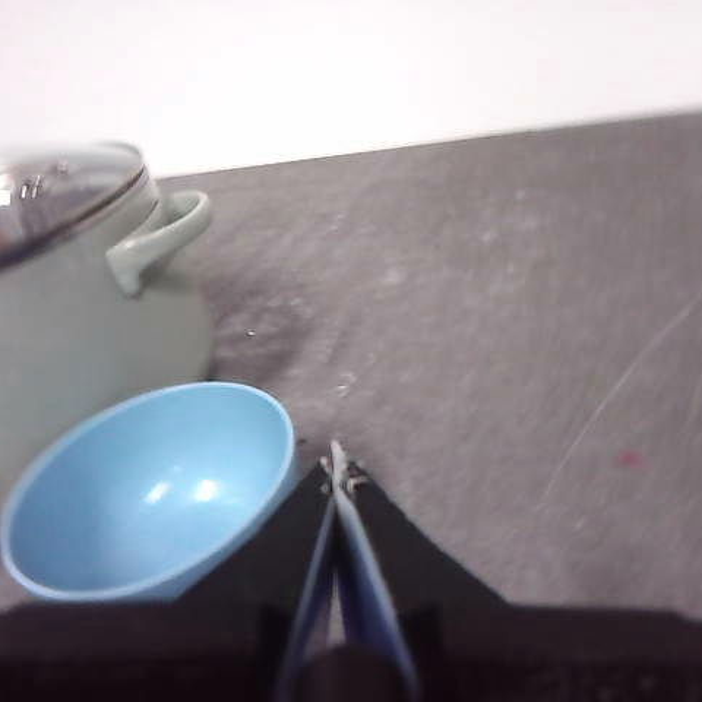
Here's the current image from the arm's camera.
(1) Please find the distance between the plate at pixel 152,490 and the gripper's fingertips.
Solution: 206 mm
